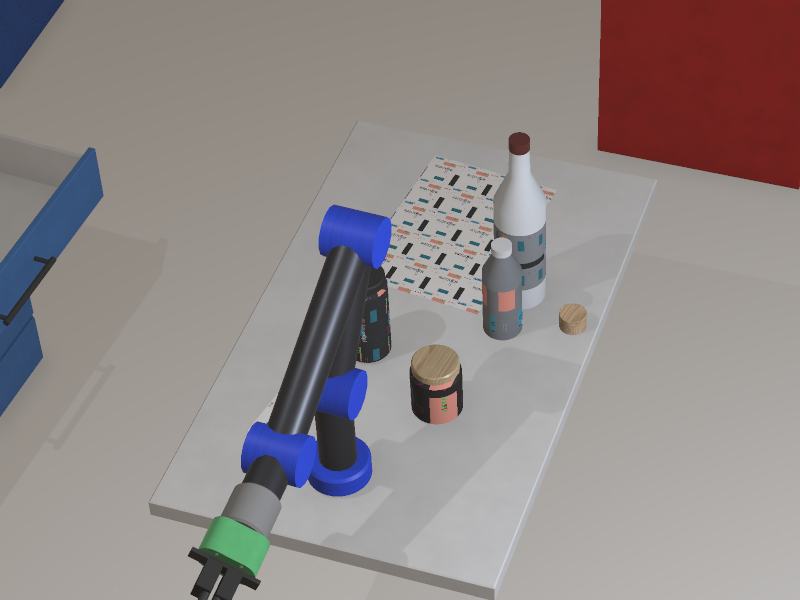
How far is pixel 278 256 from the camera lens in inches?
177.69

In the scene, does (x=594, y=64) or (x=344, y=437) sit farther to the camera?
(x=594, y=64)

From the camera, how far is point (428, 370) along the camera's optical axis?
10.399ft

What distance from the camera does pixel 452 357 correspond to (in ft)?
10.45

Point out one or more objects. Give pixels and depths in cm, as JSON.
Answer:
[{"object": "jar", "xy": [436, 384], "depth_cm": 316.6}]

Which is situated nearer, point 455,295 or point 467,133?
point 455,295

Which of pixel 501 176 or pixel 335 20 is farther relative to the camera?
pixel 335 20

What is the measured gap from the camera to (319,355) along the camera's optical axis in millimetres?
2932

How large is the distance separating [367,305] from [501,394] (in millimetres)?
232

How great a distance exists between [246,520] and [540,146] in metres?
2.03

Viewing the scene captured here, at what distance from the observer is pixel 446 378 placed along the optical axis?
10.376 feet

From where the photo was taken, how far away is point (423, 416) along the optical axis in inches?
126.64

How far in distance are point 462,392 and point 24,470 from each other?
1.22 metres

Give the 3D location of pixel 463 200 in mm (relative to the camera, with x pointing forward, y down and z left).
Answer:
(3555, -155, -99)

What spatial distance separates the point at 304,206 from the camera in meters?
4.61

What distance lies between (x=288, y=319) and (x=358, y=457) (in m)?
0.33

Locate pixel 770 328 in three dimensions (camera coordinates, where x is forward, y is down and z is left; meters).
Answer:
(4.318, 0.054, -0.700)

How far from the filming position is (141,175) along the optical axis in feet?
15.42
